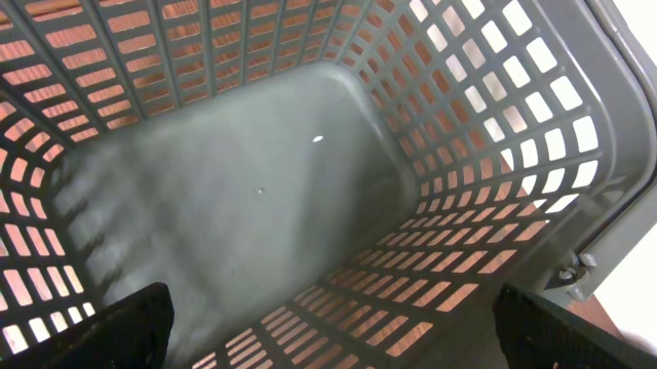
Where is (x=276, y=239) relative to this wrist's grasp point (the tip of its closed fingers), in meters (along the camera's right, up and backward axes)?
(-0.055, -0.022, -0.252)

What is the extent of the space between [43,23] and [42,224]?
16.9 centimetres

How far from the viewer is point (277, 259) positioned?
34.3cm

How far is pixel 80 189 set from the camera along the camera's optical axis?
0.303m

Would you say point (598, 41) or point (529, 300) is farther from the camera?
point (598, 41)

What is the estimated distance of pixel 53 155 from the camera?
30.0 cm

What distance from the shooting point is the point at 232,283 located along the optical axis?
0.325 metres

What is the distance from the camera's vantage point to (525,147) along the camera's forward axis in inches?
11.11

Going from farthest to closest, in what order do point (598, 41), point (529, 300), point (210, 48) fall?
point (210, 48) → point (598, 41) → point (529, 300)

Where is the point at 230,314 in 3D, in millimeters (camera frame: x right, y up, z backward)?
(-96, -123, -318)

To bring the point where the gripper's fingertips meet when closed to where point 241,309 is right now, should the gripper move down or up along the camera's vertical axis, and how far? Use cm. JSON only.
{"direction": "down", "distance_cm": 8.6}

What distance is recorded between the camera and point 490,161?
0.317 metres

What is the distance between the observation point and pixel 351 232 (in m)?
0.374

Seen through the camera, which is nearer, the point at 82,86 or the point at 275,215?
the point at 82,86

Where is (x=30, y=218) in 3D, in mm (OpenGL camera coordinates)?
(-242, -27, -266)

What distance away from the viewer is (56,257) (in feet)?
0.896

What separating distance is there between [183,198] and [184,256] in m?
0.057

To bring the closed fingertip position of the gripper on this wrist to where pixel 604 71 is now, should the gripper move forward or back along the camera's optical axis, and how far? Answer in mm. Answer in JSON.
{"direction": "forward", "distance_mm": 118}

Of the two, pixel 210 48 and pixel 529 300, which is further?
pixel 210 48

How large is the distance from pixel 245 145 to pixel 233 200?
0.062 meters

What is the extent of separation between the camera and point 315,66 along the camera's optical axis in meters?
0.397

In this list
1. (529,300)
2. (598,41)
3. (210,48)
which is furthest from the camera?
(210,48)

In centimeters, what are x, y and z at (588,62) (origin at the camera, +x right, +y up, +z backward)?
(17.0, 8.2, -21.8)

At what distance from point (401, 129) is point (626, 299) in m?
0.428

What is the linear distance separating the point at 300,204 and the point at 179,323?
0.162 metres

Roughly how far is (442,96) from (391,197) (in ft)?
0.429

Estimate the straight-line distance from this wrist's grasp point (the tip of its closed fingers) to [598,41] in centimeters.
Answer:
24.0
